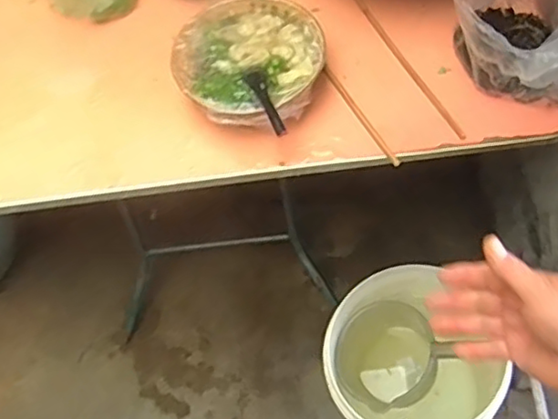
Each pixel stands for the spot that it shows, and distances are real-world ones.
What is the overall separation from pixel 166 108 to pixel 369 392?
0.600 meters

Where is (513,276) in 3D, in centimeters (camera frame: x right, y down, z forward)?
(17.4, 4.9, 44.7)

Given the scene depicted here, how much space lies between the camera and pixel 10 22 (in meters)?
0.948

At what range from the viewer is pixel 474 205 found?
4.634ft

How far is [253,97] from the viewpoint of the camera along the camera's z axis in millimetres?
777

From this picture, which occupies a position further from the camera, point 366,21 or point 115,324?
point 115,324

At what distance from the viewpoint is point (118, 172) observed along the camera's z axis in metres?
0.850

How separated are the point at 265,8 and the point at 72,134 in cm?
31.1

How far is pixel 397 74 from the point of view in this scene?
836mm

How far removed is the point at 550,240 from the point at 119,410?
968mm

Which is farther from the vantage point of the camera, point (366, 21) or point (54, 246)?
point (54, 246)

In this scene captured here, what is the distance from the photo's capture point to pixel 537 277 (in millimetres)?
441

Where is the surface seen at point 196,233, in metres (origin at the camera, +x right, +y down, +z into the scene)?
(-0.179, 0.051, 1.469)

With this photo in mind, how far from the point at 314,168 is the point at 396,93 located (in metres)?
0.154

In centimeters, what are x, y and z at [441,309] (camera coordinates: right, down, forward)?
(14.0, 8.4, 52.4)

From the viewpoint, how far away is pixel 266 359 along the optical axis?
151.3cm

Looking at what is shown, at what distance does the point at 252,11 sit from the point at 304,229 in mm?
788

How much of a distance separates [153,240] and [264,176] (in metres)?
0.703

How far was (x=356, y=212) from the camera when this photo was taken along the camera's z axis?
5.039 ft

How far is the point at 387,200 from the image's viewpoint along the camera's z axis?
150.4 centimetres
